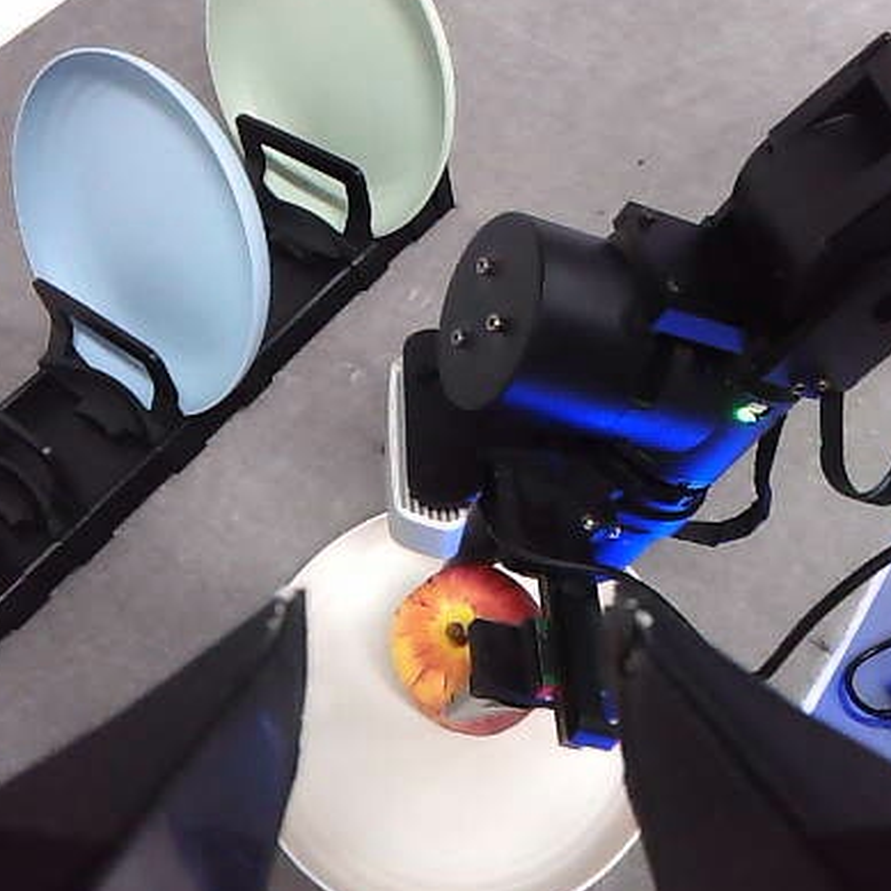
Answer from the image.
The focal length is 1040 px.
* **fingertip-to-apple at (x=427, y=637) lateral offset (cm):** 1.3 to the left
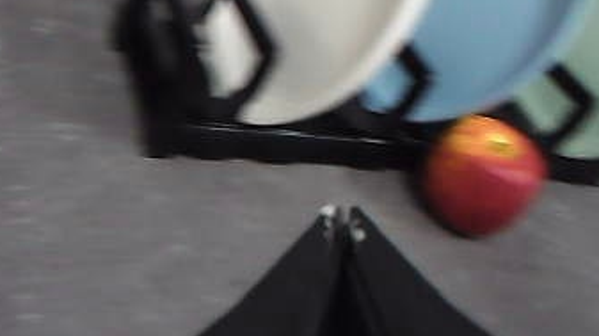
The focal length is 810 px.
* **fingertip-to-apple at (x=484, y=173) lateral offset (cm):** 8.8 to the right
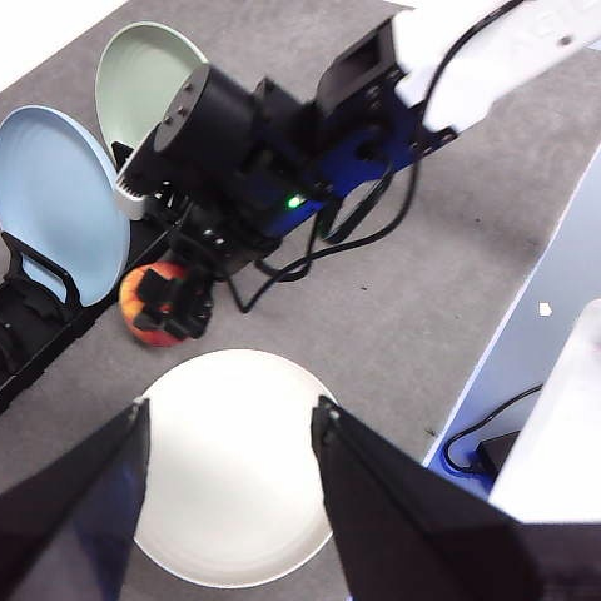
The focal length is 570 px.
* **fingertip-to-apple at (x=132, y=306) lateral offset (cm):** 9.3 to the left
